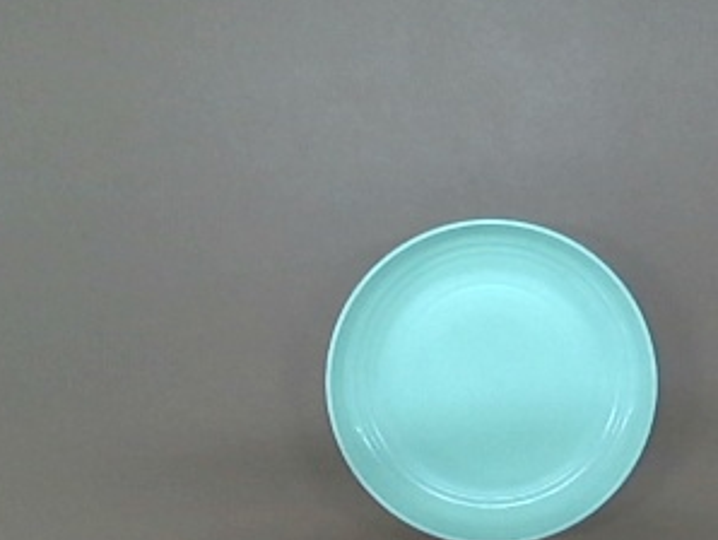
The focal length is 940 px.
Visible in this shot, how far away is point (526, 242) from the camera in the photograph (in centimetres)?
55.1

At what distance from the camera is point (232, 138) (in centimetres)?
58.5

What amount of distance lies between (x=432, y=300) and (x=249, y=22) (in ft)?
0.65

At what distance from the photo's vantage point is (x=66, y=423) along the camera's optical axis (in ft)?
2.00

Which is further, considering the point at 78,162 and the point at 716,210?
the point at 78,162

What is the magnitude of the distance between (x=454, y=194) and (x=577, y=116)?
0.285 ft

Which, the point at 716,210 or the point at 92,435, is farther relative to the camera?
the point at 92,435

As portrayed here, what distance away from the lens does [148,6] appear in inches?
23.10

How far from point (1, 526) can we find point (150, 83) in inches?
11.73

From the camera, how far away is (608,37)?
55.1cm

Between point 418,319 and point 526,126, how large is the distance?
0.13m

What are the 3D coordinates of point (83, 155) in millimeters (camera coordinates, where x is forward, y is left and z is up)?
(598, 165, 68)

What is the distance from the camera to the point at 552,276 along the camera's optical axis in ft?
1.83

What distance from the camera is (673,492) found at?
561mm

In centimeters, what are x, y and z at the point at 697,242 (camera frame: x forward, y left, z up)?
(55.1, -20.6, 1.7)

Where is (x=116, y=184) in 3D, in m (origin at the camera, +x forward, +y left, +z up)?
(0.596, 0.145, 0.051)

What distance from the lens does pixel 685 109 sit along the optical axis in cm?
54.8

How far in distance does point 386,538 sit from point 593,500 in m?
0.14

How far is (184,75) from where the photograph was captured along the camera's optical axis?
0.59m

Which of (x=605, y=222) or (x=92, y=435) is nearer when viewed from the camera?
(x=605, y=222)

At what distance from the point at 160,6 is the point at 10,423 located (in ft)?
0.90
